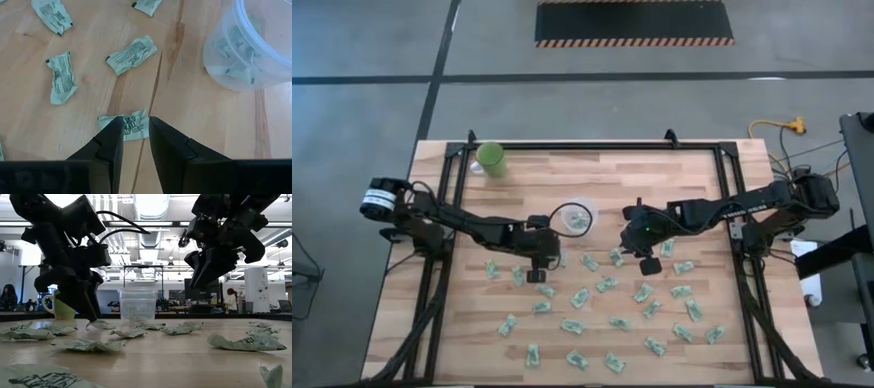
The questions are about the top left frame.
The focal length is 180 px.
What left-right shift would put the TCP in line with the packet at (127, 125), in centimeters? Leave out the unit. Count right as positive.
-0.6

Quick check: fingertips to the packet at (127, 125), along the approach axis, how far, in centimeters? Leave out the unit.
6.2

